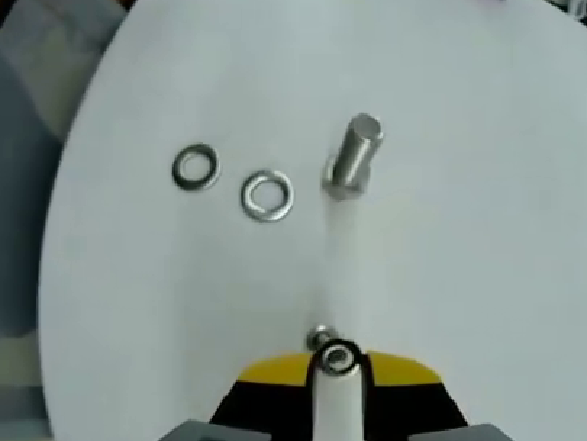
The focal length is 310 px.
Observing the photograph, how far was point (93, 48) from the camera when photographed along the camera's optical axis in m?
0.237

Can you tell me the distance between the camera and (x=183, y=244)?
0.193 m

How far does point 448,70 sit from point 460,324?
0.233m

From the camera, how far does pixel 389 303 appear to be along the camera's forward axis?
186 millimetres

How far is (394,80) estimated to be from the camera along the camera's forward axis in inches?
9.33

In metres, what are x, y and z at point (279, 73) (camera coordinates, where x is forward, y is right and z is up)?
(0.233, -0.014, 0.121)

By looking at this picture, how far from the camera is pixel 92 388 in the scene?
16.2 cm

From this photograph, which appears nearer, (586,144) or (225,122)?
(225,122)

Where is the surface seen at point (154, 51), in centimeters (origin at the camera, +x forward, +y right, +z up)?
(24.0, -13.7, 15.8)

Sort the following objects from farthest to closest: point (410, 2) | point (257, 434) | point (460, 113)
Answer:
point (410, 2) > point (460, 113) > point (257, 434)

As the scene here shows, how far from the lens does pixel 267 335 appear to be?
179 mm

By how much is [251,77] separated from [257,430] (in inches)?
9.37

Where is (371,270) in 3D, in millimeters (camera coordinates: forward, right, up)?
(192, 50, -32)

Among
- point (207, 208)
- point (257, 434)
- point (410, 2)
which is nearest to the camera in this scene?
point (257, 434)

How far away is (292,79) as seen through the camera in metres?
0.232

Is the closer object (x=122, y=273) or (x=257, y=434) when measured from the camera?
(x=257, y=434)

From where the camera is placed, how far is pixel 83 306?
0.585 feet

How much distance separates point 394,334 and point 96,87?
32.6cm

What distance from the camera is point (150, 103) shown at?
0.730 ft

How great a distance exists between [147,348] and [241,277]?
82mm

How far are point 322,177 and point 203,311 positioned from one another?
0.118 metres

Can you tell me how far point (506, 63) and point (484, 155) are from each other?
0.160 meters
